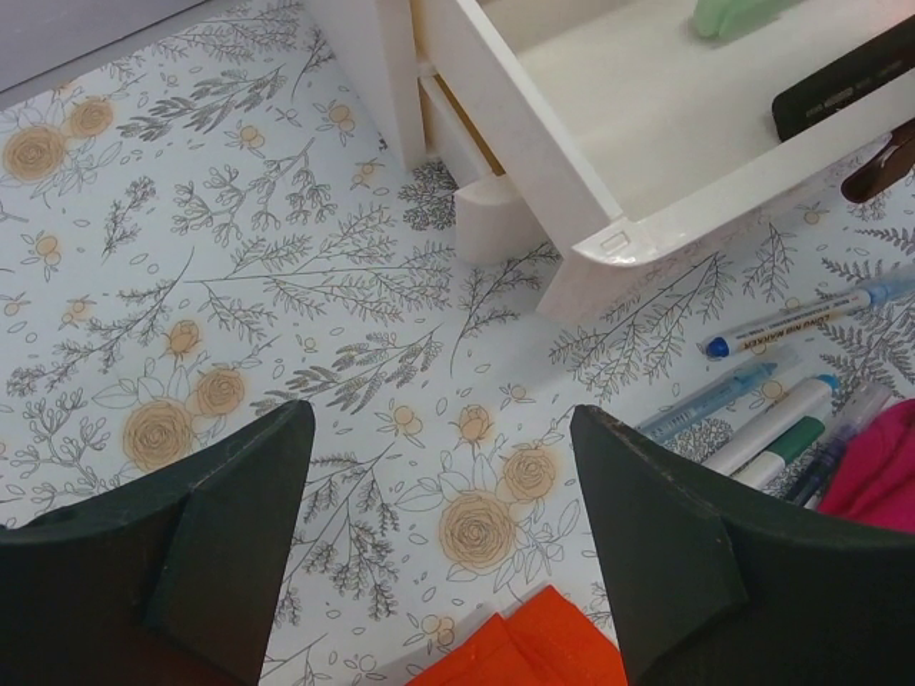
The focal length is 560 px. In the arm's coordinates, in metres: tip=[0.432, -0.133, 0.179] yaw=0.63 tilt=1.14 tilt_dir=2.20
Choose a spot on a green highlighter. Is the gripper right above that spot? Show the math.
Green highlighter: at (725, 25)
Spot straight below the gripper: (446, 459)
Gap right in the image ≈ 0.126 m
Gap up in the image ≈ 0.184 m
Image right, in the arm's axes = (cos(yaw), sin(yaw)) = (cos(0.63), sin(0.63)) = (0.808, 0.589)
Image up, in the arm's axes = (-sin(yaw), cos(yaw)) = (-0.589, 0.808)
Move = gap right × image right + gap up × image up = 0.126 × (0.808, 0.589) + 0.184 × (-0.589, 0.808) = (-0.007, 0.223) m
Goal = tip + move = (0.432, -0.133) + (-0.007, 0.223) = (0.425, 0.090) m
Length of the move = √((-0.007)² + 0.223²) = 0.223 m
Lined up (within 0.02 m)? 0.223 ≥ 0.02, so no
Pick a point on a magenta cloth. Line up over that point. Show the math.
Magenta cloth: at (872, 489)
Spot straight below the gripper: (446, 459)
Gap right in the image ≈ 0.216 m
Gap up in the image ≈ -0.016 m
Image right, in the arm's axes = (cos(yaw), sin(yaw)) = (cos(0.63), sin(0.63)) = (0.808, 0.589)
Image up, in the arm's axes = (-sin(yaw), cos(yaw)) = (-0.589, 0.808)
Move = gap right × image right + gap up × image up = 0.216 × (0.808, 0.589) + (-0.016) × (-0.589, 0.808) = (0.184, 0.114) m
Goal = tip + move = (0.432, -0.133) + (0.184, 0.114) = (0.616, -0.019) m
Length of the move = √(0.184² + 0.114²) = 0.216 m
Lined up before the move (within 0.02 m)? 0.216 ≥ 0.02, so no
